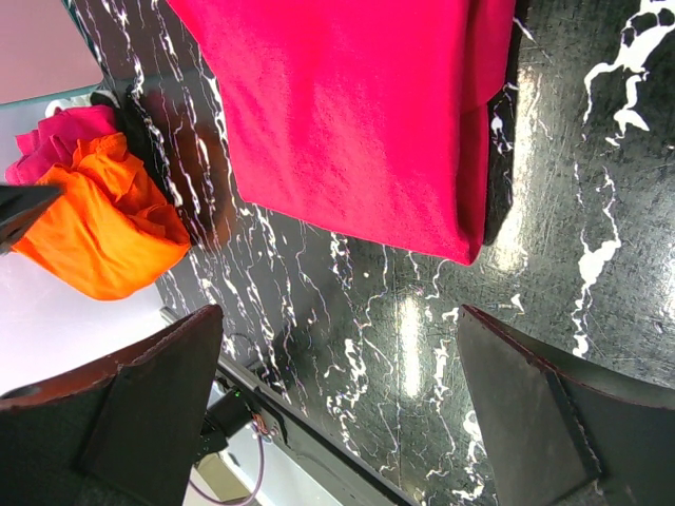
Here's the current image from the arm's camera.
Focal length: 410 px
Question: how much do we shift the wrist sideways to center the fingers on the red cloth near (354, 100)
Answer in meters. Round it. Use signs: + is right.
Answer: +0.01

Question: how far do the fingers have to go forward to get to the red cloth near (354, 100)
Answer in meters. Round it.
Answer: 0.12

